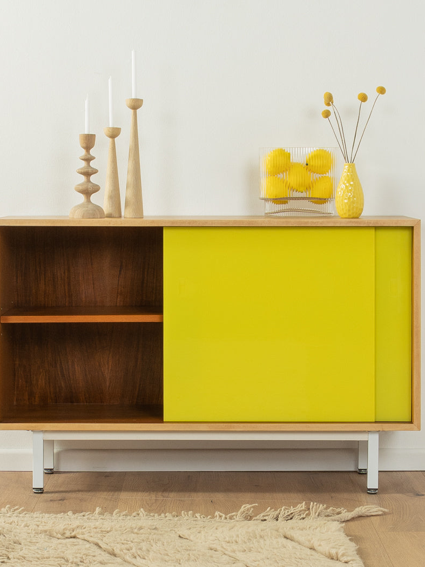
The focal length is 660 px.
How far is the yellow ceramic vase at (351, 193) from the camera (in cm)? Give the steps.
Edges: (349, 163), (349, 217)
True size ≈ 17.7 cm
Apparent size = 217 - 163 = 54 px
Depth = focal length * true size / apparent size = 660 * 17.7 / 54 = 216.3 cm
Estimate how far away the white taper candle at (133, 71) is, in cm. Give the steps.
Edges: (133, 50), (133, 98)
True size ≈ 15.9 cm
Apparent size = 98 - 50 = 48 px
Depth = focal length * true size / apparent size = 660 * 15.9 / 48 = 218.6 cm
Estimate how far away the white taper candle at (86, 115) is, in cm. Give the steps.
Edges: (87, 95), (87, 134)
True size ≈ 12.7 cm
Apparent size = 134 - 95 = 39 px
Depth = focal length * true size / apparent size = 660 * 12.7 / 39 = 214.9 cm
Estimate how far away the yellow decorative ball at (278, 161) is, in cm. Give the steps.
Edges: (278, 148), (278, 174)
True size ≈ 8.9 cm
Apparent size = 174 - 148 = 26 px
Depth = focal length * true size / apparent size = 660 * 8.9 / 26 = 225.9 cm
